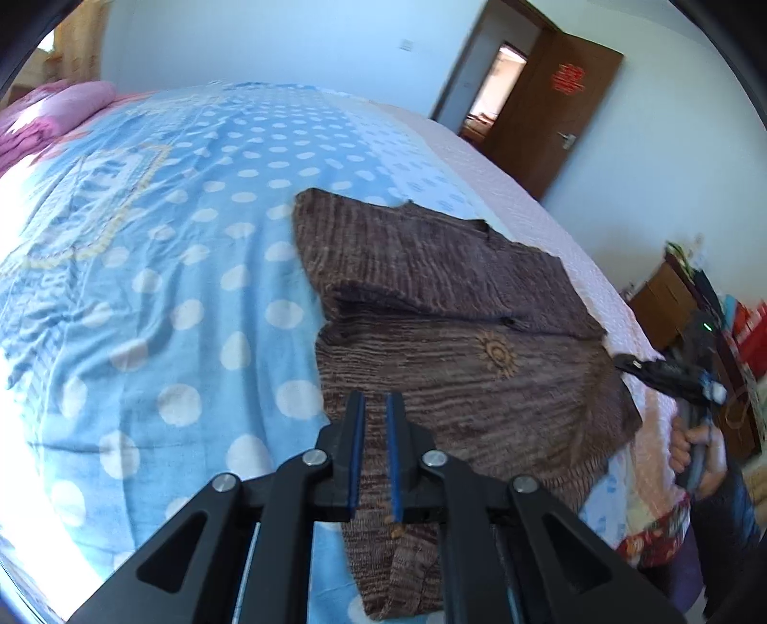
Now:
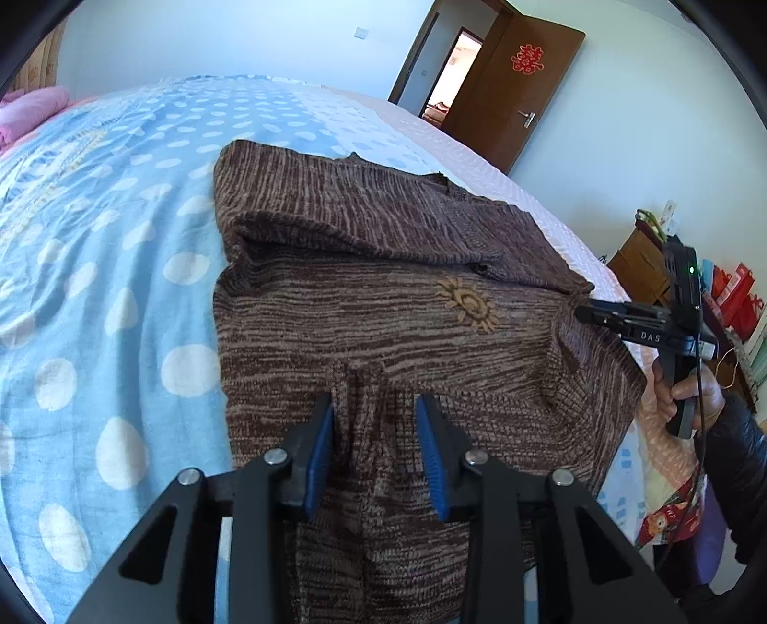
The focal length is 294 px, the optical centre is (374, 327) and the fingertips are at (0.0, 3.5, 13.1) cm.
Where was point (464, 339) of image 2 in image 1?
[490, 384]
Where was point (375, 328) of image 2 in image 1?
[429, 374]
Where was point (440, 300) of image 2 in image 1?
[476, 352]
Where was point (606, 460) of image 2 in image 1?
[590, 483]
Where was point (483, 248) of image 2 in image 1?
[514, 304]
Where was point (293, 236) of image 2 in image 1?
[372, 299]
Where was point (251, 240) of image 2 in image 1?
[341, 300]
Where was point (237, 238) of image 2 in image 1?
[334, 302]
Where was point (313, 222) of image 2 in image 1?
[388, 291]
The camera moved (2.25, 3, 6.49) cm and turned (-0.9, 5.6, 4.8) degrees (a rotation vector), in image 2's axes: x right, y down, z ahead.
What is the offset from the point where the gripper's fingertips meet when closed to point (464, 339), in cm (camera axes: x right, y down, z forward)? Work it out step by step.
Same point in image 1: (490, 384)
Lens distortion: too large to triangulate
Depth by eye ≈ 17.8 cm
Right of the camera ≈ 5.6 cm
Down from the camera ≈ 0.8 cm
From the fingertips = (right, down, depth) − fingertips = (5.6, 0.8, 17.8) − (0.0, 3.5, 13.1) = (5.6, -2.7, 4.7) cm
Between the fingers? no
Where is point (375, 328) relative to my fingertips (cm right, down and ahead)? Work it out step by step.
Same point in image 1: (429, 374)
Lens distortion: too large to triangulate
Depth by eye ≈ 15.9 cm
Right of the camera = (x − centre x) × depth ÷ focal length = (375 − 374) × 15.9 ÷ 294 = 0.1 cm
Down from the camera = (y − centre y) × depth ÷ focal length = (328 − 327) × 15.9 ÷ 294 = 0.1 cm
From the fingertips = (right, down, depth) − fingertips = (0.1, 0.1, 15.9) − (0.0, 3.5, 13.1) = (0.1, -3.4, 2.8) cm
Between the fingers? no
